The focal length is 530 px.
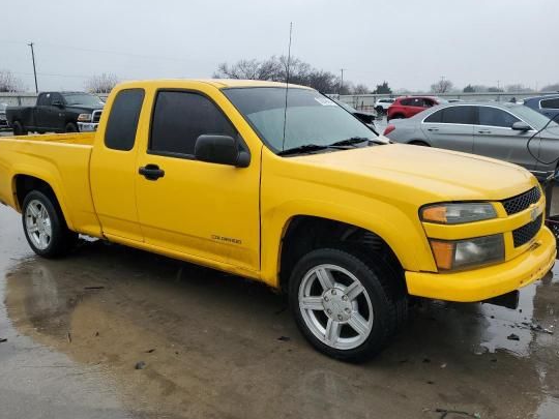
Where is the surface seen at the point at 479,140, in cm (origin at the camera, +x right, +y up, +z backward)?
(372, 129, -1002)

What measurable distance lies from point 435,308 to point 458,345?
662 mm

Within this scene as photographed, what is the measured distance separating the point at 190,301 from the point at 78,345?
3.47 feet

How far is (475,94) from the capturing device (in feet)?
159

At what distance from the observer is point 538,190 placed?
398cm

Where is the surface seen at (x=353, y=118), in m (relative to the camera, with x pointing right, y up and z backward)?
(0.68, 0.83, -4.91)

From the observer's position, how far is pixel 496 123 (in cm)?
996

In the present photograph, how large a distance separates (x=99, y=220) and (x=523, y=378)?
3717 millimetres

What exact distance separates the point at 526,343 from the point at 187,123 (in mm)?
3052

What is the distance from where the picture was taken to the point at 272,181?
3645 millimetres

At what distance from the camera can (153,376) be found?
3.38 metres

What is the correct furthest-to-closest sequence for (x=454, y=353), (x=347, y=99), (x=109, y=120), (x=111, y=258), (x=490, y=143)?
(x=347, y=99) → (x=490, y=143) → (x=111, y=258) → (x=109, y=120) → (x=454, y=353)

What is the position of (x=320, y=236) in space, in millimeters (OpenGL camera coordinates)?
(291, -192, -3795)

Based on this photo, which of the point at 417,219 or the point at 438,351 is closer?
the point at 417,219

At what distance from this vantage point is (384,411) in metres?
3.04

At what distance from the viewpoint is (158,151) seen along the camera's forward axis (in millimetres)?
4364

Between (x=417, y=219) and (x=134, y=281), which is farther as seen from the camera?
(x=134, y=281)

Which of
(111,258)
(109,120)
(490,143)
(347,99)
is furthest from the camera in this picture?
(347,99)

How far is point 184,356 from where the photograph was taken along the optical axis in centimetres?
364

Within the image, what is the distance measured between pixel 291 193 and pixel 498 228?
1296 mm

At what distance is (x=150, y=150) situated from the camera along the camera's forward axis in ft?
14.5

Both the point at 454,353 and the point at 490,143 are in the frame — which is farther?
the point at 490,143

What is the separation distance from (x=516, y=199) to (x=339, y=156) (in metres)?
1.18
